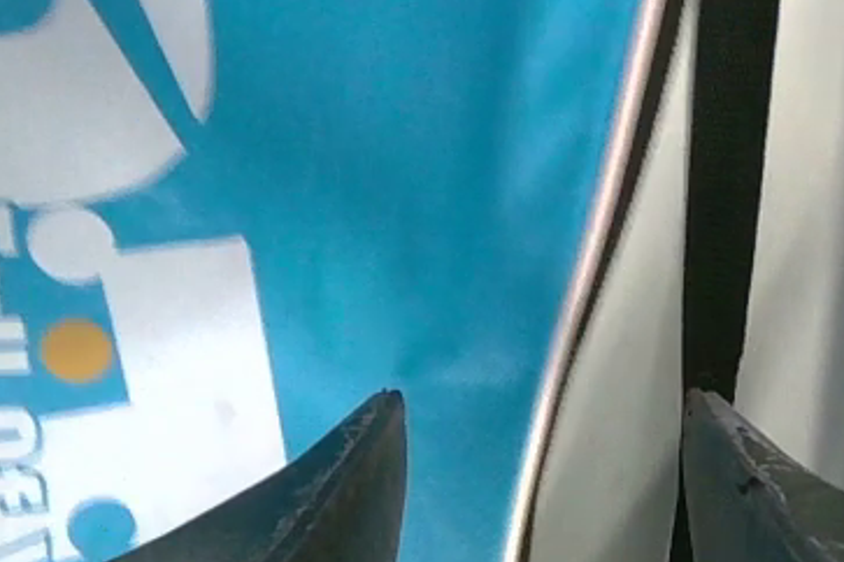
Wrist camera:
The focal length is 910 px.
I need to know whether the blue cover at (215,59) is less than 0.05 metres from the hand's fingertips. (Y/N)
N
